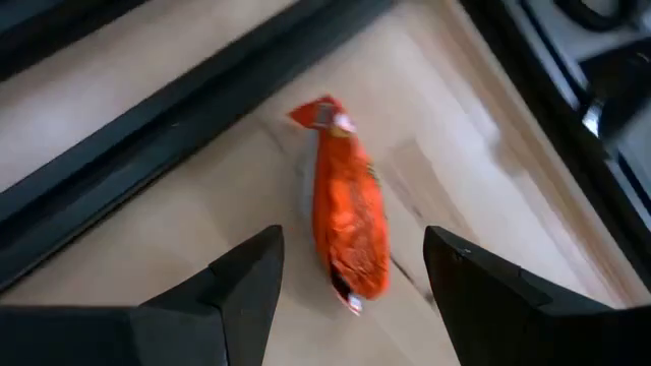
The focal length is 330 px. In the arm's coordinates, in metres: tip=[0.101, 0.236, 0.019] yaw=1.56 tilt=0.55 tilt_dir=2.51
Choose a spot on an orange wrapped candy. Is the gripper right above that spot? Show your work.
Orange wrapped candy: at (351, 219)
Spot straight below the gripper: (345, 241)
Error right in the picture ≈ 0.002 m
Error up in the picture ≈ 0.008 m
Picture right, in the arm's axes = (cos(yaw), sin(yaw)) = (cos(1.56), sin(1.56)) = (0.011, 1.000)
Picture up, in the arm's axes = (-sin(yaw), cos(yaw)) = (-1.000, 0.011)
Move = error right × picture right + error up × picture up = 0.002 × (0.011, 1.000) + 0.008 × (-1.000, 0.011) = (-0.008, 0.002) m
Goal = tip + move = (0.101, 0.236) + (-0.008, 0.002) = (0.093, 0.238) m
Distance to move = √((-0.008)² + 0.002²) = 0.008 m
Lined up (within 0.02 m)? 0.008 < 0.02, so yes
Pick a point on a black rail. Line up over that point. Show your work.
Black rail: at (203, 90)
Spot straight below the gripper: (345, 241)
Error right in the picture ≈ -0.051 m
Error up in the picture ≈ 0.055 m
Picture right, in the arm's axes = (cos(yaw), sin(yaw)) = (cos(1.56), sin(1.56)) = (0.011, 1.000)
Picture up, in the arm's axes = (-sin(yaw), cos(yaw)) = (-1.000, 0.011)
Move = error right × picture right + error up × picture up = -0.051 × (0.011, 1.000) + 0.055 × (-1.000, 0.011) = (-0.056, -0.050) m
Goal = tip + move = (0.101, 0.236) + (-0.056, -0.050) = (0.045, 0.186) m
Distance to move = √((-0.056)² + (-0.050)²) = 0.075 m
Already lined up (within 0.02 m)? 0.075 ≥ 0.02, so no
